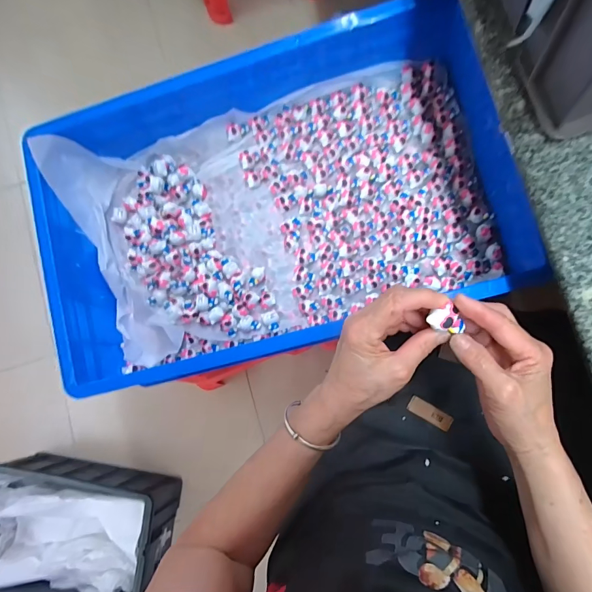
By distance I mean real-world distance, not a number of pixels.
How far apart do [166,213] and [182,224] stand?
0.089ft

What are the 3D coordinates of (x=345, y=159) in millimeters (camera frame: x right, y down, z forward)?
(81, -206, 588)

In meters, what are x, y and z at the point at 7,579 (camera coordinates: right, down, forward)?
(-0.840, 0.838, 1.090)

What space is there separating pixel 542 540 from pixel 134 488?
1019 millimetres

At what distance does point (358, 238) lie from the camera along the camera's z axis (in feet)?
1.852

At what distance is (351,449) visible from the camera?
0.426 metres

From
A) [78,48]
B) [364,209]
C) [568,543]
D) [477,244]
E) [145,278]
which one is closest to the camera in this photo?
[568,543]

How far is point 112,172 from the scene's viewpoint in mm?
670

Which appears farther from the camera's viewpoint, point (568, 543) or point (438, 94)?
point (438, 94)

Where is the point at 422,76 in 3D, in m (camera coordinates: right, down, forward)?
(0.197, -0.330, 0.585)

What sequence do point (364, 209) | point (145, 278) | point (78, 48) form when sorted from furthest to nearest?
point (78, 48) > point (145, 278) > point (364, 209)

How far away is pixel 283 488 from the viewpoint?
0.312 metres

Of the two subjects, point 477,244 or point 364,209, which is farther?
point 364,209

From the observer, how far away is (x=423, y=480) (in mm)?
393

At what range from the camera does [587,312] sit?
300 millimetres

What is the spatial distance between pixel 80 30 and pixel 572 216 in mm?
1636

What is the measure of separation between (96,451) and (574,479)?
1.357 m

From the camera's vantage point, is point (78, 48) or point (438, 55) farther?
point (78, 48)

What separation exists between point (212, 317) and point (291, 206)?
0.212 meters

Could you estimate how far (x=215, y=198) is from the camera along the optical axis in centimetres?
64.9

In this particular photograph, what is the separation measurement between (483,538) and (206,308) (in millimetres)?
471

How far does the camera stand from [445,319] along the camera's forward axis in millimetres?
284

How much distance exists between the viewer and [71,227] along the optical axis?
0.626 metres
